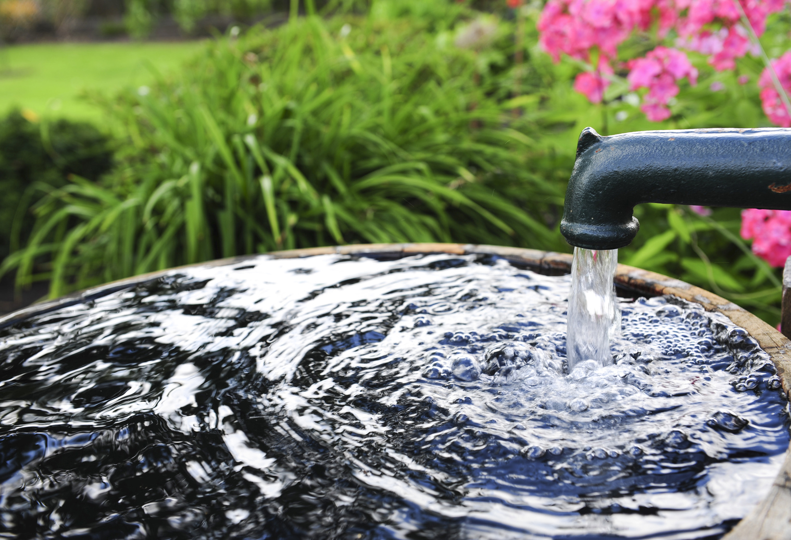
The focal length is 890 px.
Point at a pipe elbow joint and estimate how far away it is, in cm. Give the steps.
Location: (596, 200)
Opposite edges: (587, 127), (603, 247)
Size in pixels = √((603 − 587)² + (247 − 127)²) = 121 px
Physical size ≈ 9.1 cm
Distance from the camera = focal length × physical size / size in pixels = 890 × 9.1 / 121 = 66.9 cm
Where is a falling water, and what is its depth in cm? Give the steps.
Location: (592, 307)
Opposite edges: (588, 360), (596, 251)
Size in pixels = √((596 − 588)² + (360 − 251)²) = 109 px
Physical size ≈ 9.0 cm
Distance from the camera = focal length × physical size / size in pixels = 890 × 9.0 / 109 = 73.5 cm
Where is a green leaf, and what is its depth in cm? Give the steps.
Location: (651, 248)
Opposite edges: (628, 264), (675, 232)
Size in pixels = √((675 − 628)² + (264 − 232)²) = 57 px
Physical size ≈ 7.0 cm
Distance from the camera = focal length × physical size / size in pixels = 890 × 7.0 / 57 = 109.3 cm
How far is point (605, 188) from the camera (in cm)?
66.4
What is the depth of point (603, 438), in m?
0.654
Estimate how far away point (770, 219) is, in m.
1.005
